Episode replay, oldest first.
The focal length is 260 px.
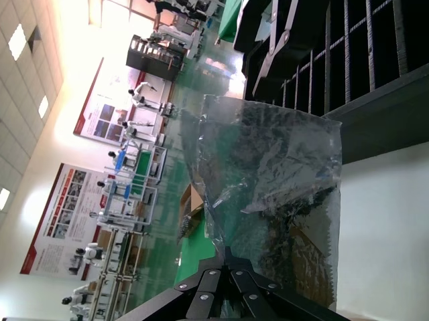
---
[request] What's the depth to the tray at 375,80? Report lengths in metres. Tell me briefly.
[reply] The tray at 375,80 is at a depth of 0.34 m.
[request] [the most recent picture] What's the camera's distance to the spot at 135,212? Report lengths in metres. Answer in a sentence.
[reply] Along the camera's viewing axis, the spot at 135,212 is 6.62 m out.
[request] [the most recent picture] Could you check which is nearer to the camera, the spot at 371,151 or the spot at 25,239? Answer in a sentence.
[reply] Looking at the spot at 371,151 and the spot at 25,239, what sits nearer the lens is the spot at 371,151.
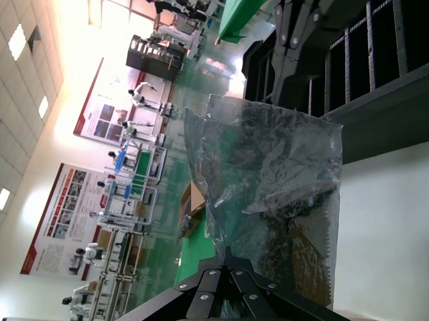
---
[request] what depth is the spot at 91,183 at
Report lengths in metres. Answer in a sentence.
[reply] The spot at 91,183 appears at a camera distance of 7.14 m.
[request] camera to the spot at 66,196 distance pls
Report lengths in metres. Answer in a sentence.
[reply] The spot at 66,196 appears at a camera distance of 6.86 m.
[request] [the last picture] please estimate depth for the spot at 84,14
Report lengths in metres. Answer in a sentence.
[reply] The spot at 84,14 has a depth from the camera of 7.49 m.
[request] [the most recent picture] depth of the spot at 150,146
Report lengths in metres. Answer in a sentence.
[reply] The picture puts the spot at 150,146 at a depth of 7.10 m.
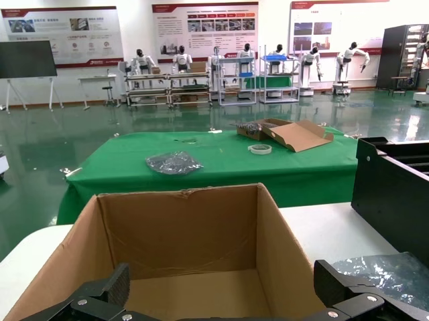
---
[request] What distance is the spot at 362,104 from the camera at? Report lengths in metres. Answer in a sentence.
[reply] The range from the camera to the spot at 362,104 is 5.74 m.
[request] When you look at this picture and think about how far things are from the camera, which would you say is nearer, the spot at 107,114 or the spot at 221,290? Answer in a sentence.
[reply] Checking the spot at 107,114 against the spot at 221,290, the one with less depth is the spot at 221,290.
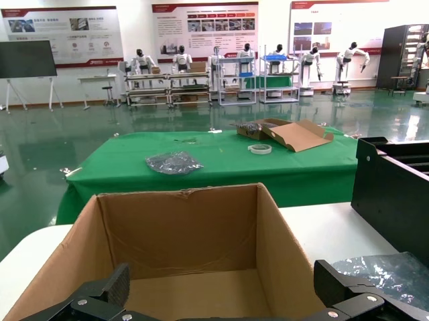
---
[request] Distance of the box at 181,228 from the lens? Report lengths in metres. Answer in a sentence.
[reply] Looking through the camera, the box at 181,228 is about 0.40 m away.
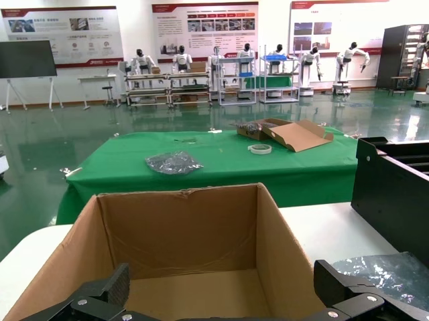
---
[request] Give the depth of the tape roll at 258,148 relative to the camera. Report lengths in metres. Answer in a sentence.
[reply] From the lens, the tape roll at 258,148 is about 1.08 m away.
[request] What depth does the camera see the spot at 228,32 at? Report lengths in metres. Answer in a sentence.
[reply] Along the camera's viewing axis, the spot at 228,32 is 6.79 m out.
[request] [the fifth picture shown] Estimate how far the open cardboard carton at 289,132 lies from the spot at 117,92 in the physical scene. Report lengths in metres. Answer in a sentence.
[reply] The real-world distance between the spot at 117,92 and the open cardboard carton at 289,132 is approximately 6.53 m.
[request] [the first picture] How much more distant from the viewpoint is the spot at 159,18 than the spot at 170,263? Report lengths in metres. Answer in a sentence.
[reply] Along the depth axis, the spot at 159,18 lies beyond the spot at 170,263 by 2.75 m.
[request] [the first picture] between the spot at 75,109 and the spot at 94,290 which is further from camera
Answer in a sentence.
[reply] Seen from the camera, of the spot at 75,109 and the spot at 94,290 the further one is the spot at 75,109.
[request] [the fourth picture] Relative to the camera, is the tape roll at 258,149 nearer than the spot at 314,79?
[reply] Yes
